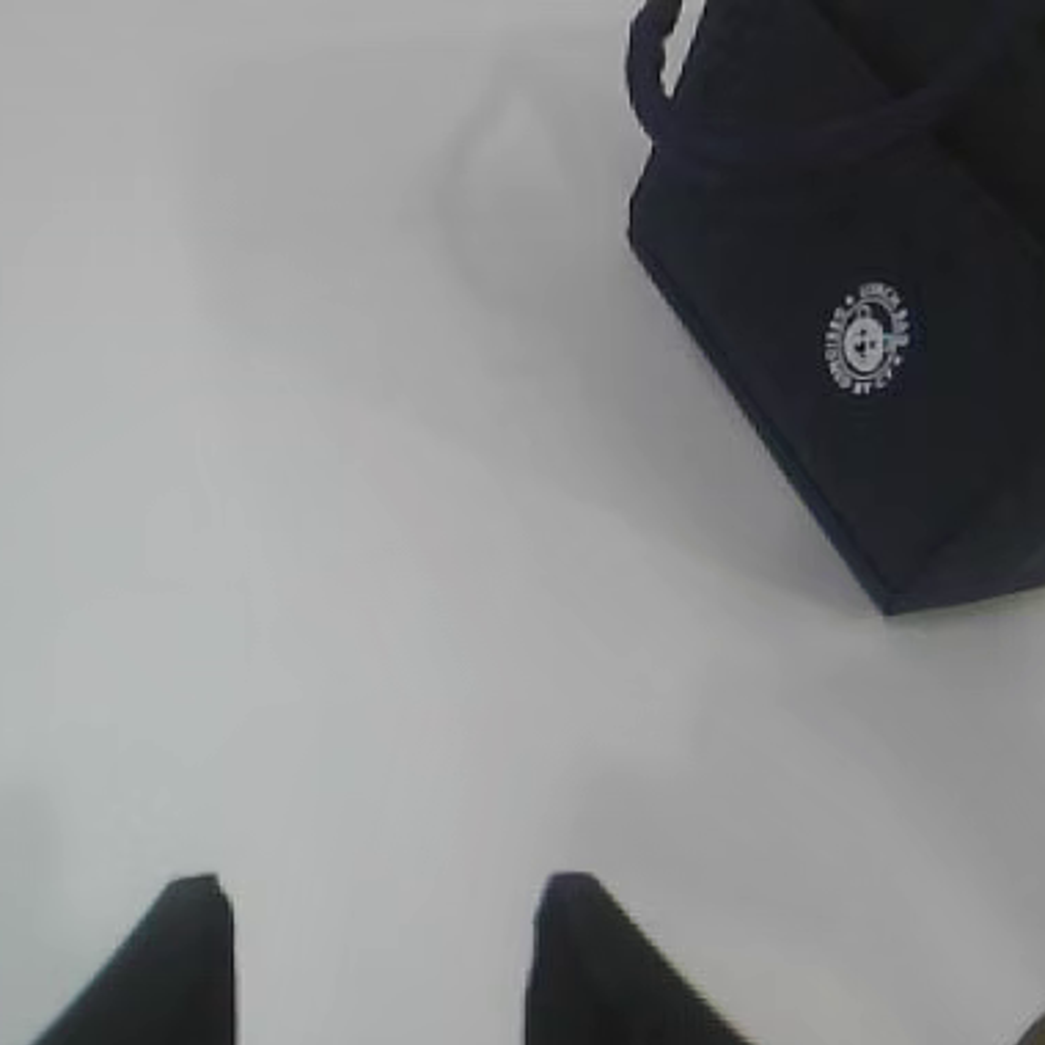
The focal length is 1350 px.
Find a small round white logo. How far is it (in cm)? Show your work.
Location: (870, 328)
Opposite edges: (869, 284), (869, 394)
Size in pixels = 394 - 284 = 110 px
Actual size ≈ 3.3 cm
Depth = focal length · actual size / size in pixels = 1350 · 3.3 / 110 = 40.5 cm
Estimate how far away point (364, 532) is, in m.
0.47
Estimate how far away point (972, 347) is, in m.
0.39
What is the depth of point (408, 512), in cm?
47.4
